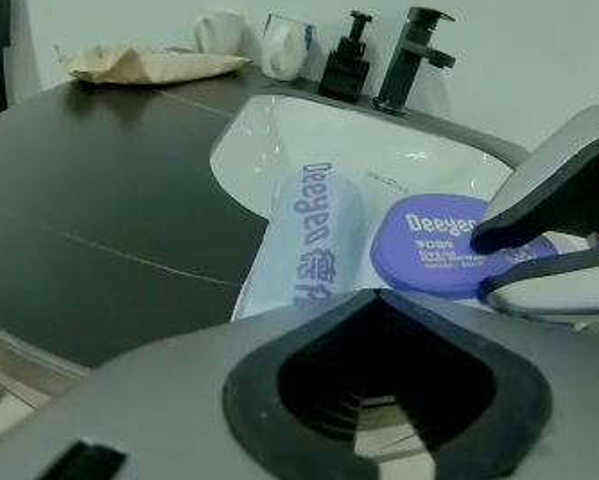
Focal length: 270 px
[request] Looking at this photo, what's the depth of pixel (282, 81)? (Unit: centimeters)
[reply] 38.2 cm
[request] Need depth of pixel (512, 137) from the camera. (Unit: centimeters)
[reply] 48.0 cm
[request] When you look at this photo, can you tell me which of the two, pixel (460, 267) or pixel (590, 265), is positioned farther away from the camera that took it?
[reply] pixel (460, 267)
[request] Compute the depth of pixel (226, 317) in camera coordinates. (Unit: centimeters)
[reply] 11.3 cm
